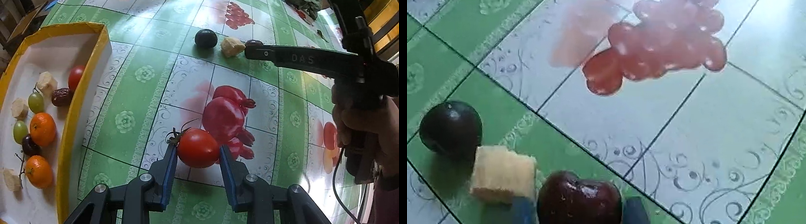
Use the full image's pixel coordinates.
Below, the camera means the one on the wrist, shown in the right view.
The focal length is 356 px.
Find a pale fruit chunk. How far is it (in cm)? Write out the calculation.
Location: (504, 172)
Opposite edges: (471, 173), (535, 175)
Apparent size = sqrt((535 - 471)^2 + (175 - 173)^2) = 64 px
True size ≈ 2.4 cm
Distance from the camera = focal length * true size / apparent size = 356 * 2.4 / 64 = 13.3 cm
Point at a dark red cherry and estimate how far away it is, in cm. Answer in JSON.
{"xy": [579, 209], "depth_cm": 11.3}
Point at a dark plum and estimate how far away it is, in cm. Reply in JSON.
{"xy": [450, 128], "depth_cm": 14.3}
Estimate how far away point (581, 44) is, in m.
0.168
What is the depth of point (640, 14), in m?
0.167
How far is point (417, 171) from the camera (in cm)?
16.1
